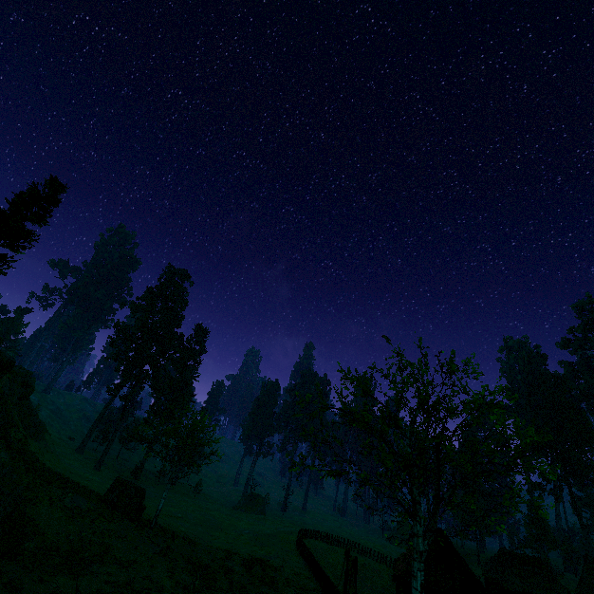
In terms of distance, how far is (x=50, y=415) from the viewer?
7357 cm

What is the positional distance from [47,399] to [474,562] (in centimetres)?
10497

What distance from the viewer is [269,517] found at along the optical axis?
62475 millimetres

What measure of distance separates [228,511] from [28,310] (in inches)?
2753

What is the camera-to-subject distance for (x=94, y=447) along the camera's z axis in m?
70.4

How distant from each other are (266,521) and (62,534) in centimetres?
4879

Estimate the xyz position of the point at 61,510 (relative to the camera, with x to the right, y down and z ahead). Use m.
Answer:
(-15.77, 14.26, 20.40)

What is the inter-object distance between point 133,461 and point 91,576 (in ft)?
225

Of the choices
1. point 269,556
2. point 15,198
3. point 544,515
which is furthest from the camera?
point 269,556

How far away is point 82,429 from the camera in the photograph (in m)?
80.1

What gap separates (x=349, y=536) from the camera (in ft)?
207

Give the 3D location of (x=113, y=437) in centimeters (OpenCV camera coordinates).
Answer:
(-3023, 2324, 5015)

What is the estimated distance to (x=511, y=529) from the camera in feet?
227

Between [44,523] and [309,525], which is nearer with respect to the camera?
[44,523]

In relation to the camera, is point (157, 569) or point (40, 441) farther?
point (40, 441)

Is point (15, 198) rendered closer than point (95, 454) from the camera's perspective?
Yes

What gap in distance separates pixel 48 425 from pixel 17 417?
167ft

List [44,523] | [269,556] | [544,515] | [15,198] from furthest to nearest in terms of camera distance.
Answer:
[269,556] → [15,198] → [44,523] → [544,515]

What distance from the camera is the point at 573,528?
74.8m

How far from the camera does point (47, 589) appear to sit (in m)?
14.5

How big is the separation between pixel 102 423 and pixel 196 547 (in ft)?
216

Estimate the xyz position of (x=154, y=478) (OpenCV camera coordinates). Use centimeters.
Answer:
(-2982, 3799, 6360)

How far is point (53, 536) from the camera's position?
60.1 feet
